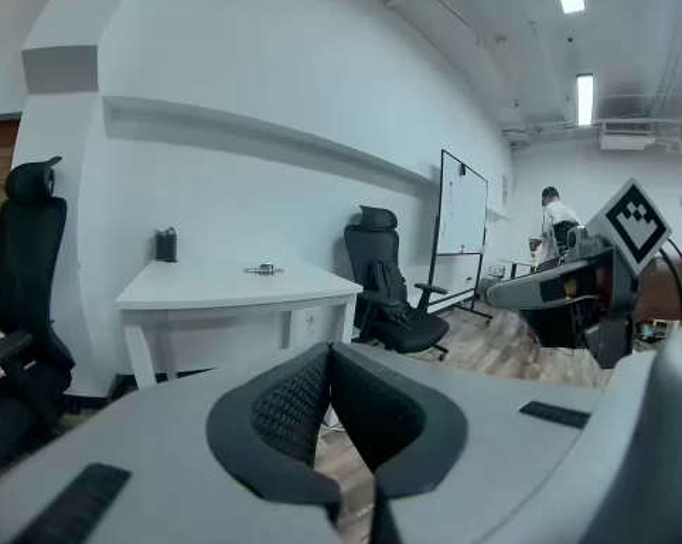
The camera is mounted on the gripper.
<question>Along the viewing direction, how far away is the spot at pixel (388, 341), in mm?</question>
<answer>1292 millimeters</answer>
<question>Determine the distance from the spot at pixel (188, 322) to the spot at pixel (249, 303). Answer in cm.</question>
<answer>82.1 centimeters</answer>
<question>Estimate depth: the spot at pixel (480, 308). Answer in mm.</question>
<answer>3313 millimeters</answer>
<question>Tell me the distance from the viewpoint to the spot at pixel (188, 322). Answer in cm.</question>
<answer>116.4 centimeters</answer>
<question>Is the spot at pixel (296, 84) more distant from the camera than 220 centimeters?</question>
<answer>no</answer>
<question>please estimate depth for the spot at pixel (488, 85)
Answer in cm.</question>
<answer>226.8 centimeters</answer>
